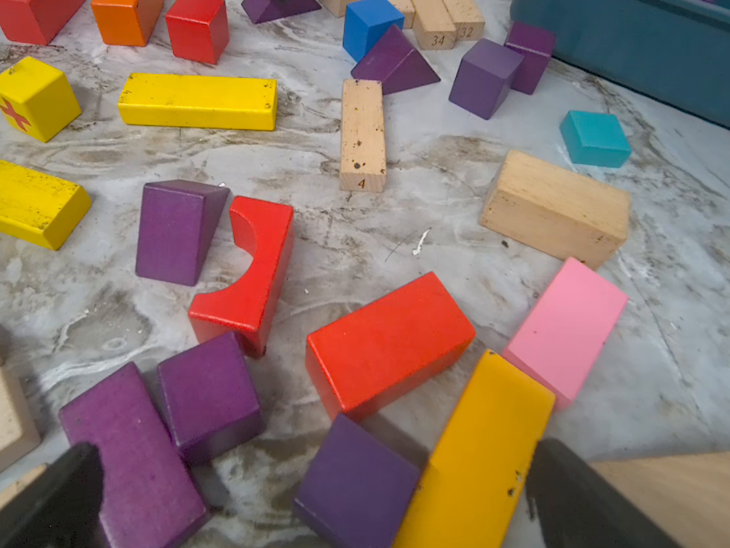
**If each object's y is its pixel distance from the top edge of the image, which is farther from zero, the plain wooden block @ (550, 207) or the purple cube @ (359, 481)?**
the purple cube

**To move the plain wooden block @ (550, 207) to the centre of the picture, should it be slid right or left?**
left

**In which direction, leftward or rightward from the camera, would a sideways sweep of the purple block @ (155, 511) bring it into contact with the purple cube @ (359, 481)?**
rightward

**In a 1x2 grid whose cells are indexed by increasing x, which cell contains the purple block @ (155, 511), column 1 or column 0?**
column 0

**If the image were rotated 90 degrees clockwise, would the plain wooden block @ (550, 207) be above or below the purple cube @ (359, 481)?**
below

